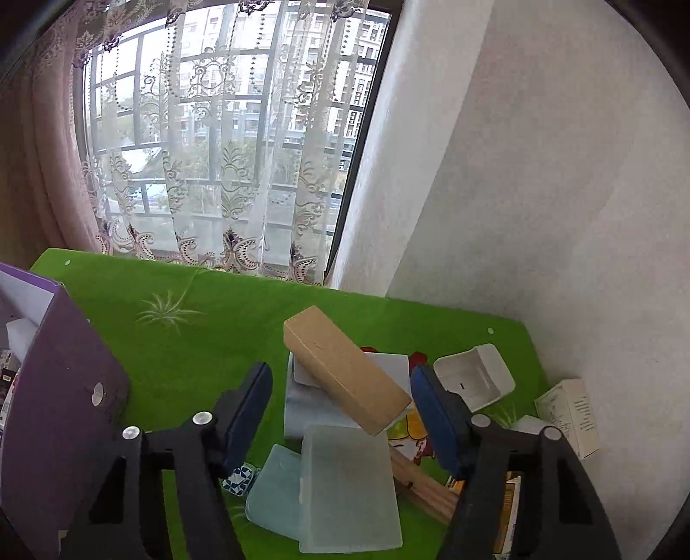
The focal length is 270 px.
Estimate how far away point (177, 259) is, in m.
0.717
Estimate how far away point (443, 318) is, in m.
0.299
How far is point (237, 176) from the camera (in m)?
0.541
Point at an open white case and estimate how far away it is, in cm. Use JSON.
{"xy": [475, 384], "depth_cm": 23.2}
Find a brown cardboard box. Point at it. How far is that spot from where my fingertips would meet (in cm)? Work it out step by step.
Where the fingertips would meet: pixel (340, 367), depth ≈ 13.1 cm
Brown cardboard box: pixel (345, 379), depth ≈ 10.6 cm
Forward = object depth - fingertip depth = 10.6 - 13.1 = -2.5 cm
Right of the fingertips ≈ 0.2 cm
Down from the fingertips ≈ -0.1 cm
Total distance = sqrt(forward^2 + right^2 + down^2) = sqrt((-2.5)^2 + 0.2^2 + (-0.1)^2) = 2.5 cm
